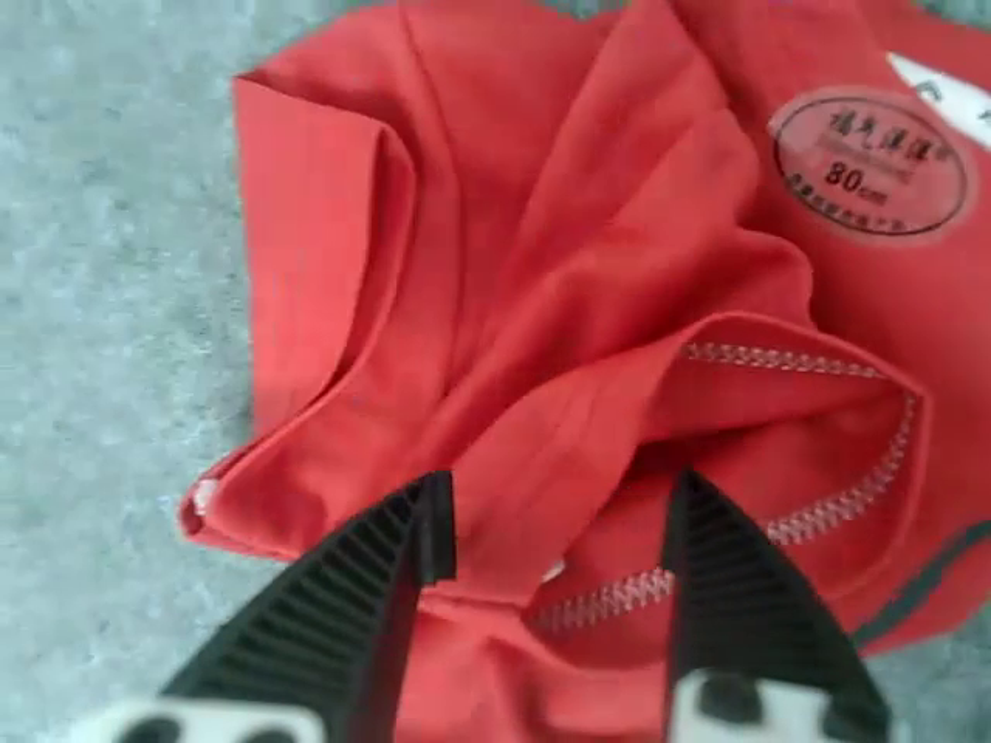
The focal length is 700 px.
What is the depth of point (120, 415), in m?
0.186
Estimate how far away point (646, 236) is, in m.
0.137
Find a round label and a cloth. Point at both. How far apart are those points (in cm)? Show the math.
Round label: at (861, 158), depth ≈ 14.0 cm
Cloth: at (466, 181), depth ≈ 16.2 cm
Offset in the image plane ≈ 8.0 cm
Depth offset = 16.2 - 14.0 = 2.2 cm
Straight-line distance = sqrt(offset in the image plane^2 + depth offset^2) = sqrt(8.0^2 + 2.2^2) = 8.3 cm
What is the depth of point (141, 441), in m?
0.186
